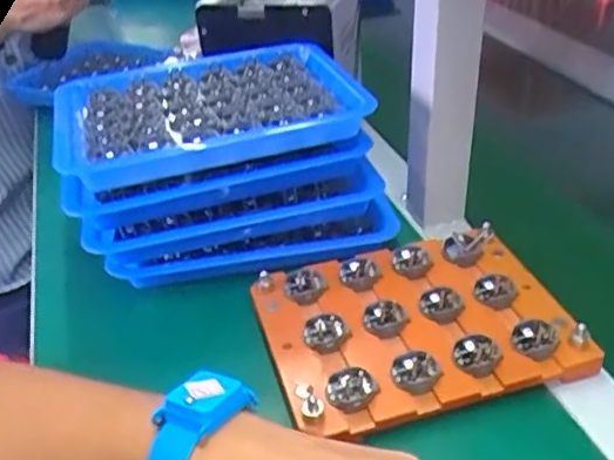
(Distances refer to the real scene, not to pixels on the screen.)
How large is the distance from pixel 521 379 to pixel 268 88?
1.012 ft

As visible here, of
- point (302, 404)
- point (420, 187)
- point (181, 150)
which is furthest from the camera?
point (420, 187)

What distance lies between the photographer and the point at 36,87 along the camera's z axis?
86.2 cm

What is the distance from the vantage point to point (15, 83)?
0.865 meters

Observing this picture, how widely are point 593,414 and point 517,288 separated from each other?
0.097m

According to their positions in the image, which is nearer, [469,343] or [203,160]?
[469,343]

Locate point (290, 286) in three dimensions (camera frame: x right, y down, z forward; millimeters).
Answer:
(-12, 40, 480)

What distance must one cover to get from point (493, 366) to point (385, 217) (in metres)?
0.176

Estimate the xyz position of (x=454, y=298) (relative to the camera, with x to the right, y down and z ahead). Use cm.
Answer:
(9.9, 4.6, 45.0)

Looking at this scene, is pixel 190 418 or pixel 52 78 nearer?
pixel 190 418

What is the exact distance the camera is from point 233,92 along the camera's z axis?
0.566 meters

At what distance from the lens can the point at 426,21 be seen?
48.7 cm

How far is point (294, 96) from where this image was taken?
547 mm

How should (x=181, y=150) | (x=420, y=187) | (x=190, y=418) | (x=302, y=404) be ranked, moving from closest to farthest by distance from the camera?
(x=190, y=418)
(x=302, y=404)
(x=181, y=150)
(x=420, y=187)

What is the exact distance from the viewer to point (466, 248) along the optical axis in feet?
1.654

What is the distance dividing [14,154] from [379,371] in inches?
25.19

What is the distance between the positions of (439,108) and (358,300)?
0.780 ft

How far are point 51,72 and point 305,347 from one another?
59.6cm

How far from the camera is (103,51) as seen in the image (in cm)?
95.4

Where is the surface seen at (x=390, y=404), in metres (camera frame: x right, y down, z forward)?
(0.048, 0.100, 0.386)

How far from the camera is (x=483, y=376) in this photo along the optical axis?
0.399m

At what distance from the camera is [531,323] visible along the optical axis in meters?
0.421

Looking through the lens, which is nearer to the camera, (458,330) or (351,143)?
(458,330)
